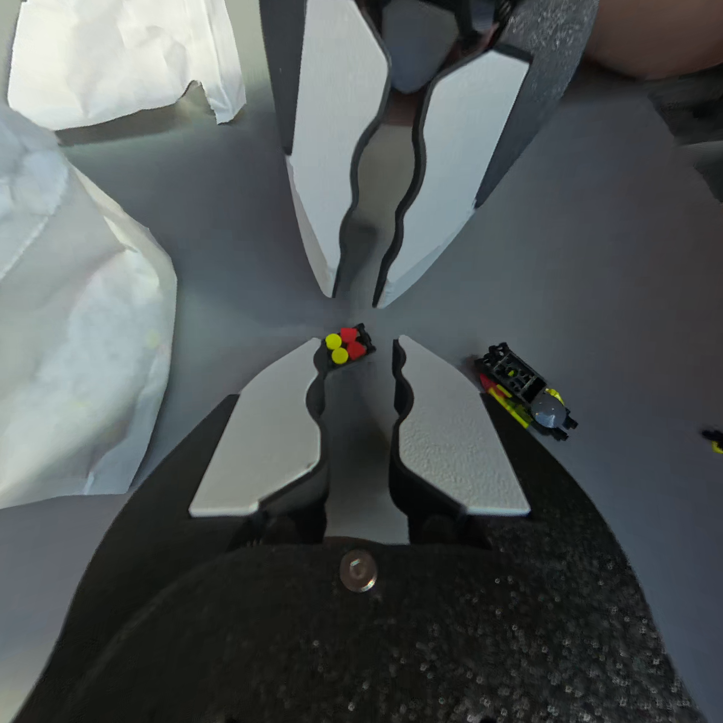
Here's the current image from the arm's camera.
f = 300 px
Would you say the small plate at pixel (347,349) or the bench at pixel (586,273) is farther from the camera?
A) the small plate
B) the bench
B
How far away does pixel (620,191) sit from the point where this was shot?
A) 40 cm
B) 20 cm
B
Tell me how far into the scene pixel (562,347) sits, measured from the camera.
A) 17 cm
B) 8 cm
A
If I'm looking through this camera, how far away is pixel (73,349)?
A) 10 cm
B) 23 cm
A
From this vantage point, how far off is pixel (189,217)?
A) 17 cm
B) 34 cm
A
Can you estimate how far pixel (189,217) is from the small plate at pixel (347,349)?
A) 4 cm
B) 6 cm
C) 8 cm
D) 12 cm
D
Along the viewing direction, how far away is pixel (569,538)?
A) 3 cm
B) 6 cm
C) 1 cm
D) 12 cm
B
